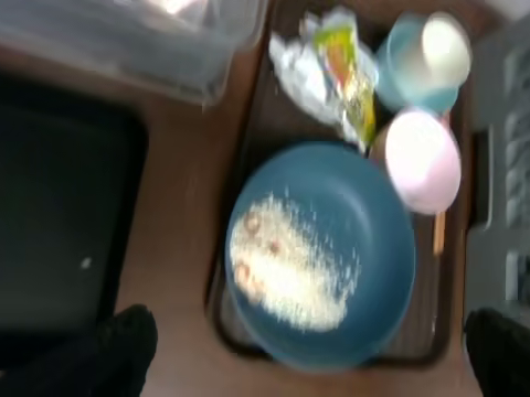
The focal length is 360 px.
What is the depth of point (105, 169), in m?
0.29
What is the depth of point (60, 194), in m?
0.27
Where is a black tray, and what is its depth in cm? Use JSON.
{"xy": [31, 210], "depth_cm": 25.8}
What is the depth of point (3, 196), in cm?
25.2
